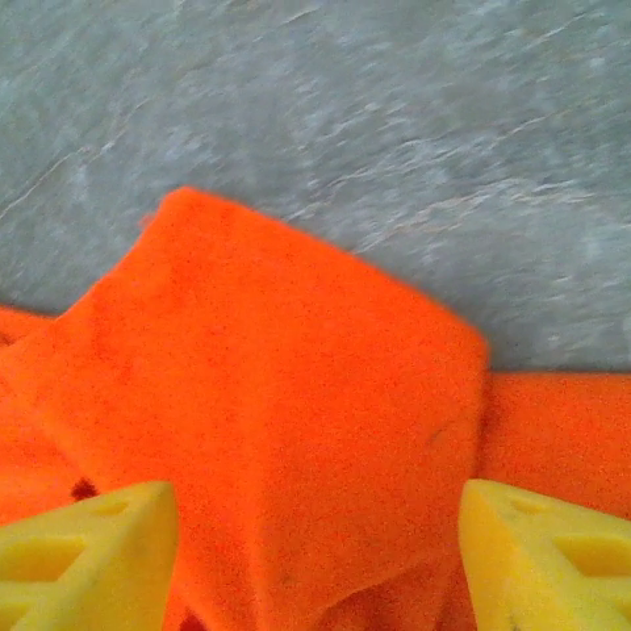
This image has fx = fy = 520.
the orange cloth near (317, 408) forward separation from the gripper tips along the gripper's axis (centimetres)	4.2
